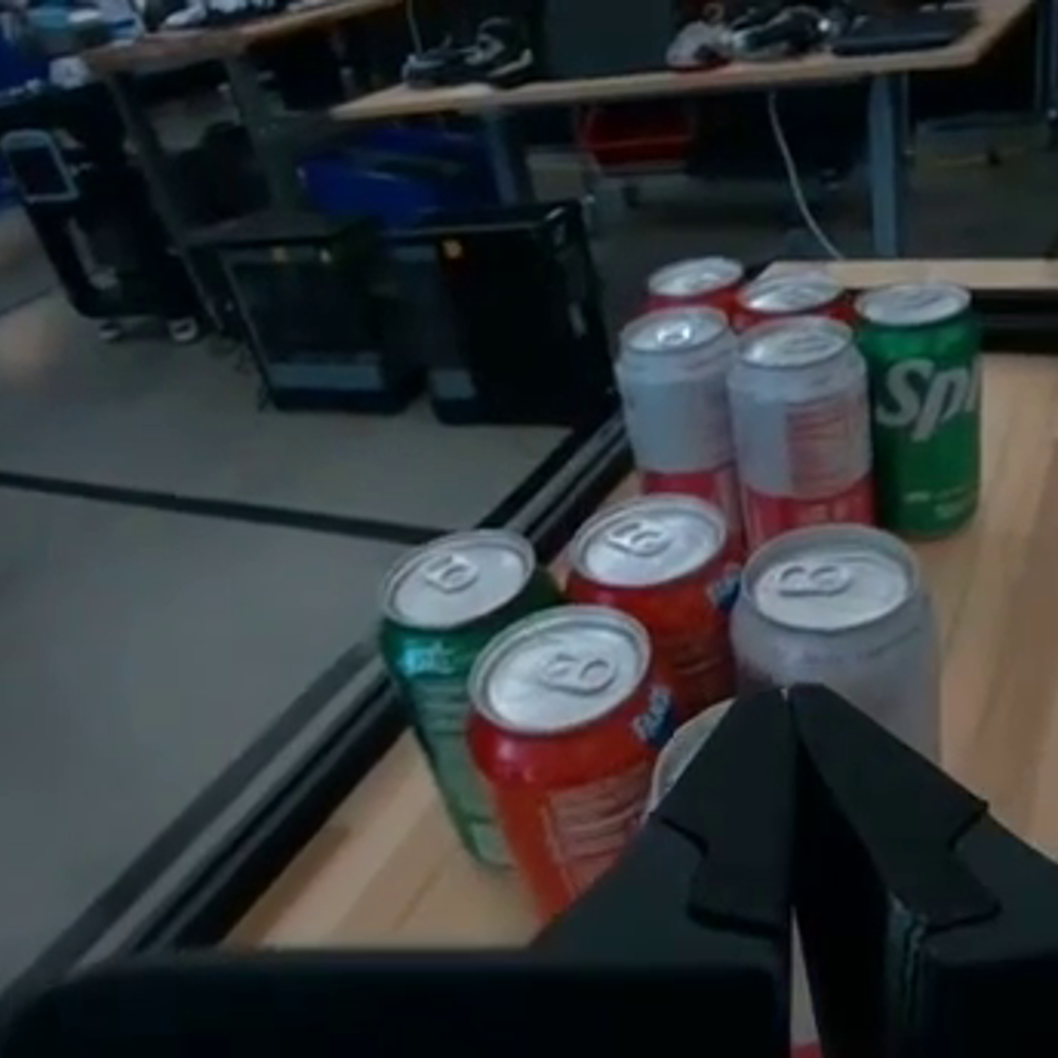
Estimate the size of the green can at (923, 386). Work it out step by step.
Physical size: about 13.0 cm
Endpoints: (914, 283), (937, 537)
Size in pixels = sqrt((937 - 914)^2 + (537 - 283)^2) = 255 px
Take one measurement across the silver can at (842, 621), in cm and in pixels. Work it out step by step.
Physical size: about 6.2 cm
Endpoints: (746, 586), (936, 656)
Size in pixels = sqrt((936 - 746)^2 + (656 - 586)^2) = 202 px
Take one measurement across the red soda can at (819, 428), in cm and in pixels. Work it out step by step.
Physical size: about 6.2 cm
Endpoints: (737, 438), (868, 423)
Size in pixels = sqrt((868 - 737)^2 + (438 - 423)^2) = 132 px
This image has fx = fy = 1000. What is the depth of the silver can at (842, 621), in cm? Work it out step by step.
Distance = focal length * physical size / size in pixels = 1000 * 6.2 / 202 = 30.7 cm
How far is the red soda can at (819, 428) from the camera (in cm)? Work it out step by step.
Distance = focal length * physical size / size in pixels = 1000 * 6.2 / 132 = 47.0 cm
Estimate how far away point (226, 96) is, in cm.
379.0
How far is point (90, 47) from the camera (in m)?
3.325
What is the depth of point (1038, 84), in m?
3.886
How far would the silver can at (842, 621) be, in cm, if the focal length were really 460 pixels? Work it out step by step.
Distance = focal length * physical size / size in pixels = 460 * 6.2 / 202 = 14.1 cm
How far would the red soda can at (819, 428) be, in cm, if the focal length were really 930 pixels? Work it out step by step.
Distance = focal length * physical size / size in pixels = 930 * 6.2 / 132 = 43.7 cm
